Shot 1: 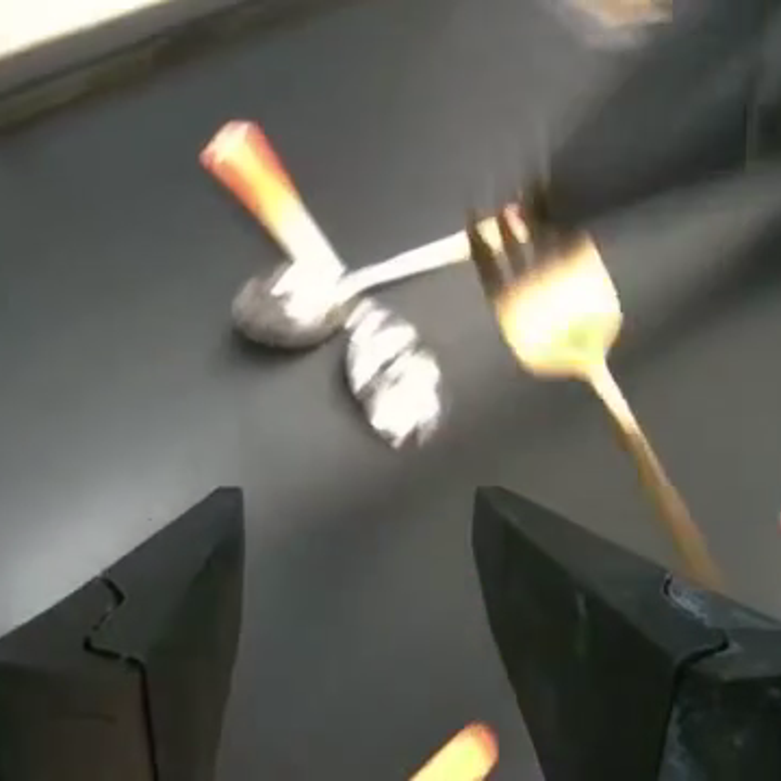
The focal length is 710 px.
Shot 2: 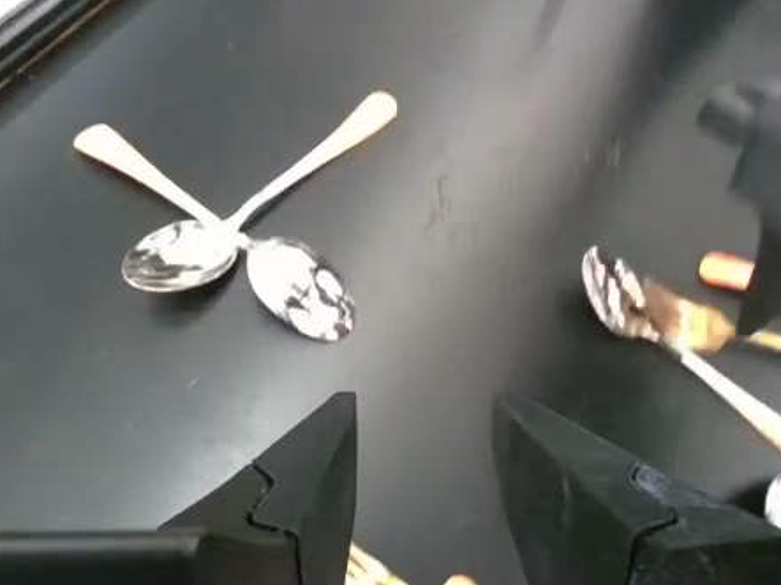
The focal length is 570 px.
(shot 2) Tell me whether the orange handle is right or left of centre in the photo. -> right
